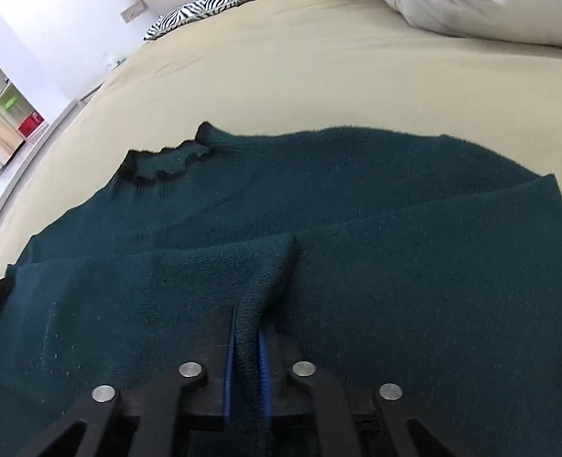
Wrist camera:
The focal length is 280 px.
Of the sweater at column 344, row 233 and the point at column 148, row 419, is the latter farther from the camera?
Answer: no
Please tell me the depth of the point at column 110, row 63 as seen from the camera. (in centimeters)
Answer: Around 134.4 cm.
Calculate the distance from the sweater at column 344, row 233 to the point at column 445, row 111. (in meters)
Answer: They're about 0.133 m apart.
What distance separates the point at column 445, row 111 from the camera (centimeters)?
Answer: Estimated at 16.9 cm.
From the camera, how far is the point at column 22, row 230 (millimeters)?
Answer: 293 mm, roughly.
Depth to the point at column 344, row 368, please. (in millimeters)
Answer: Looks like 96 mm.
